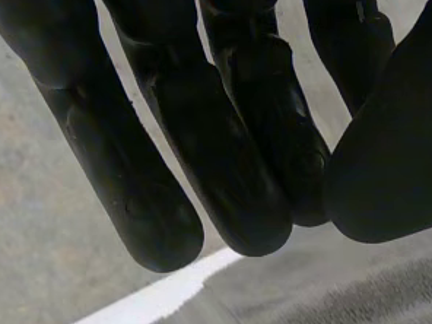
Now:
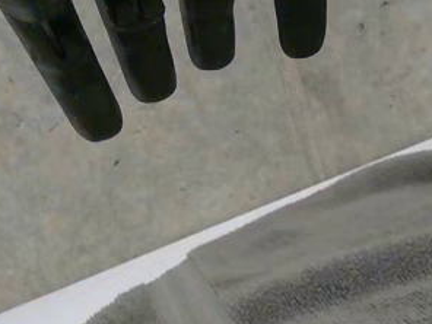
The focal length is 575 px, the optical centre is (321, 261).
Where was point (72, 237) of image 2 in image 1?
[83, 270]
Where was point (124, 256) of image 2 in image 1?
[136, 285]
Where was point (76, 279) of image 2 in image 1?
[90, 312]
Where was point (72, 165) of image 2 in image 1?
[78, 198]
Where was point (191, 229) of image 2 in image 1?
[202, 253]
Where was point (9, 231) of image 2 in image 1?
[20, 269]
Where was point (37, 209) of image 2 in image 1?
[46, 245]
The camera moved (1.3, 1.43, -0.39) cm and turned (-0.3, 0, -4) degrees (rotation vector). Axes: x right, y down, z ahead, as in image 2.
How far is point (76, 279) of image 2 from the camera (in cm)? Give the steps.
Match in image 1: (90, 312)
Lens distortion: small
With the camera's turn undone = (90, 312) rotated by (0.3, 0, 4) degrees = (87, 293)
Disparity in y = 293 - 279 = 14 px
Pixels from centre = 293 - 261 = 32 px
Depth = (focal length × move down - pixels from centre × move ahead) / disparity = (575 × 1.43 - 32 × (-0.39)) / 14 = (822.25 - (-12.48)) / 14 = 834.73 / 14 = 59.6 cm
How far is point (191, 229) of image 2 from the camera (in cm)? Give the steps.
Match in image 1: (202, 253)
Lens distortion: small
With the camera's turn undone = (202, 253) rotated by (0.3, 0, 4) degrees = (203, 242)
Disparity in y = 242 - 229 = 13 px
Pixels from centre = 242 - 261 = -19 px
Depth = (focal length × move down - pixels from centre × move ahead) / disparity = (575 × 1.43 - (-19) × (-0.39)) / 13 = (822.25 - 7.41) / 13 = 814.84 / 13 = 62.7 cm
